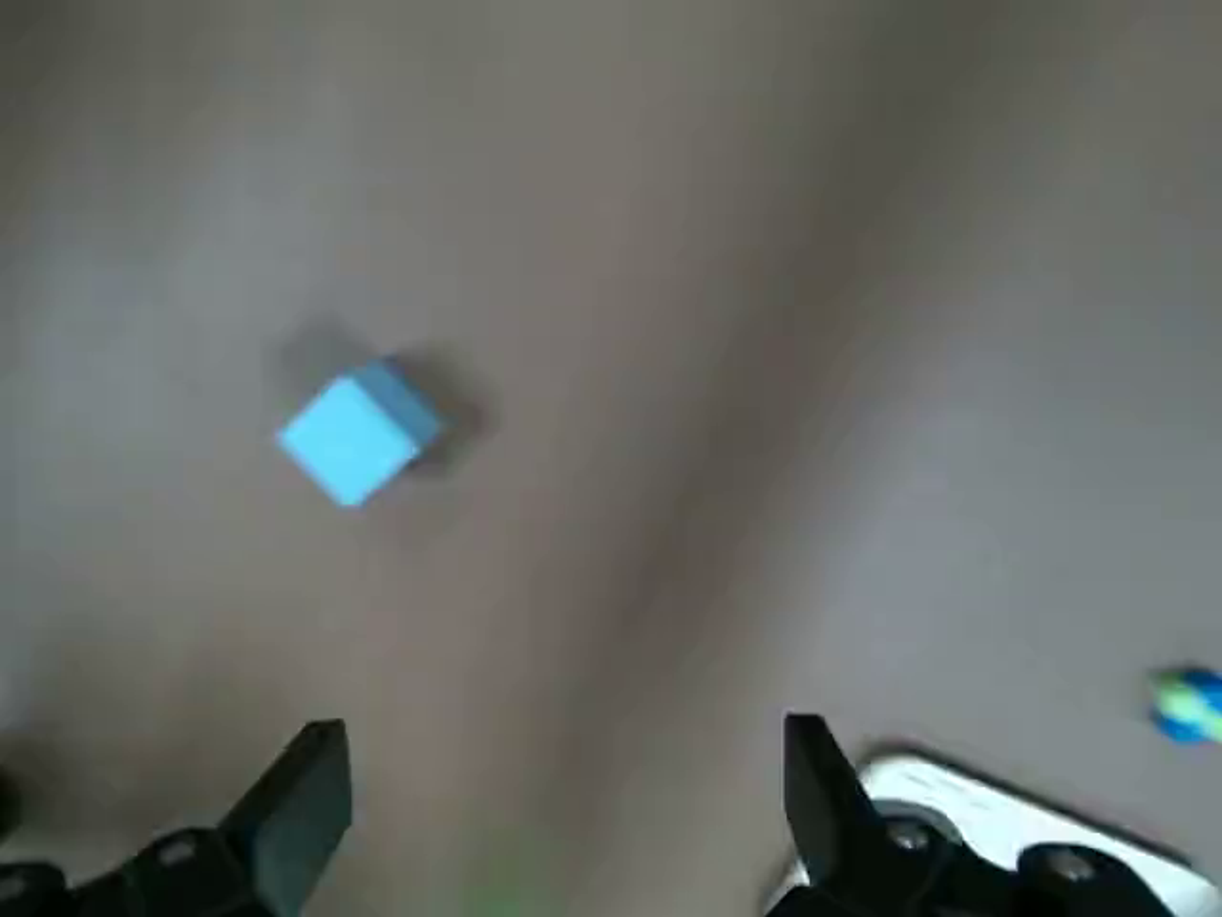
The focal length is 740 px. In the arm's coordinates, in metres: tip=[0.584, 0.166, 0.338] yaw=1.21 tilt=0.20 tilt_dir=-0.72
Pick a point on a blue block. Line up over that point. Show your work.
Blue block: pixel (367, 425)
Going straight down, the gripper lands at: (638, 388)
Error right in the image ≈ -0.156 m
Error up in the image ≈ -0.009 m
Image right, in the arm's axes = (cos(yaw), sin(yaw)) = (cos(1.21), sin(1.21)) = (0.353, 0.936)
Image up, in the arm's axes = (-sin(yaw), cos(yaw)) = (-0.936, 0.353)
Move = error right × image right + error up × image up = -0.156 × (0.353, 0.936) + (-0.009) × (-0.936, 0.353) = (-0.047, -0.149) m
Goal = tip + move = (0.584, 0.166) + (-0.047, -0.149) = (0.537, 0.017) m
Length of the move = √((-0.047)² + (-0.149)²) = 0.156 m
Lined up before moving (within 0.02 m)? 0.156 ≥ 0.02, so no
